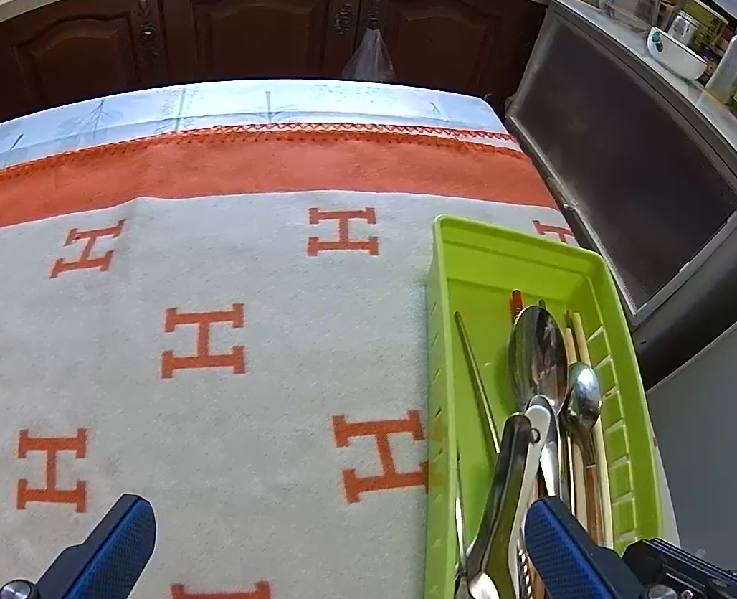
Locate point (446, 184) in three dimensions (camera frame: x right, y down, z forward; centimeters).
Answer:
(6.2, -9.3, 34.1)

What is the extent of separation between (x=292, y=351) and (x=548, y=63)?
0.840 meters

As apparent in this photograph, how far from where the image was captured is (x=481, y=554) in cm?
17.1

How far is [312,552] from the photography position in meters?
0.173

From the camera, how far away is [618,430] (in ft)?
0.682

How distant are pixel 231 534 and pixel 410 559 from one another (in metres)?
0.084

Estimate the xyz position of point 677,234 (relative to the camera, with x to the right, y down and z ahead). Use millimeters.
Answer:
(445, -115, 522)

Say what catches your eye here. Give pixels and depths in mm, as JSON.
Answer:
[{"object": "lime green tray", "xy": [484, 243], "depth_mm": 258}]

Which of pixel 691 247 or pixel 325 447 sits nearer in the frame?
pixel 325 447

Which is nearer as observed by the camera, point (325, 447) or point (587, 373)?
point (325, 447)

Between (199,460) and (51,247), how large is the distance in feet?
0.636

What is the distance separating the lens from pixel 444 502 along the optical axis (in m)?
0.161

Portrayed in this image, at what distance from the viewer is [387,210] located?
0.310 metres

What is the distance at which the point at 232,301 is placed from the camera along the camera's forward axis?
245mm

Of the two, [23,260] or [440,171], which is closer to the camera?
[23,260]

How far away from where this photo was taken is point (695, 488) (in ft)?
1.558

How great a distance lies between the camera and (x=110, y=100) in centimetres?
37.9

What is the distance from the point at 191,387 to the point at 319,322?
0.079m
